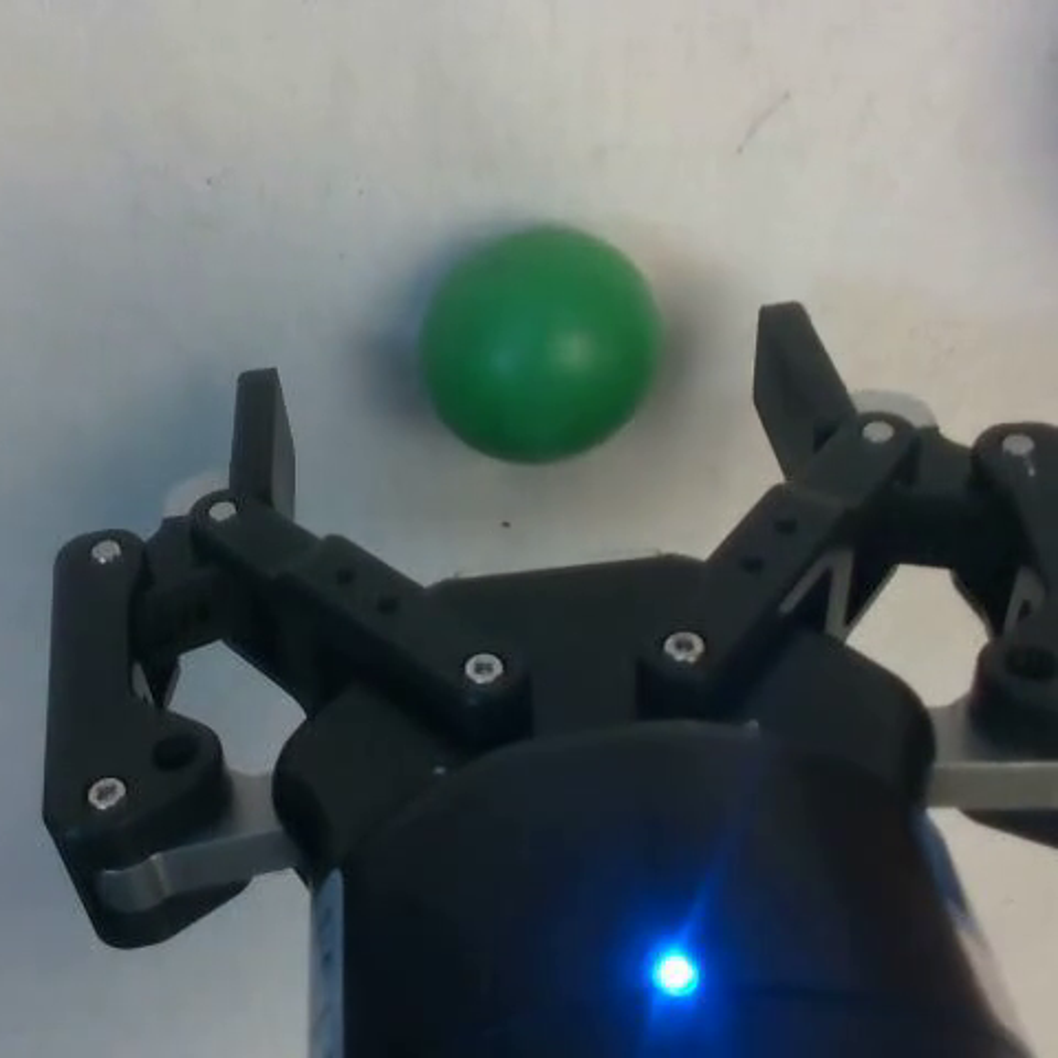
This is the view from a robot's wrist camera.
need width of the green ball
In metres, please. about 0.044 m
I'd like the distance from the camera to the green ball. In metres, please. about 0.231 m
